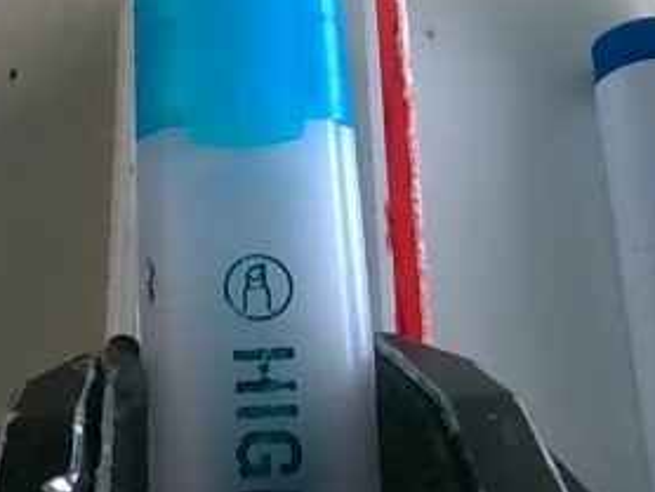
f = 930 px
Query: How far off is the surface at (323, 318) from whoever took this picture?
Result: Estimated at 8.9 centimeters.
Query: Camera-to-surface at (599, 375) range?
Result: Approximately 13.8 centimeters.
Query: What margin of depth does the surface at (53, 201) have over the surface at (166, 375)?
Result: Around 4.7 centimeters deeper.
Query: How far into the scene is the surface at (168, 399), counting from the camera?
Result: The surface at (168, 399) sits about 8.6 centimeters away.
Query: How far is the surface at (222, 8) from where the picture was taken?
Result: That's 10.2 centimeters.
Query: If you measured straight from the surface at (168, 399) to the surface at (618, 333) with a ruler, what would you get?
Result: It's about 7.7 centimeters.
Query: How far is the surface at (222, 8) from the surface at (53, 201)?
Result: Around 4.7 centimeters, point to point.
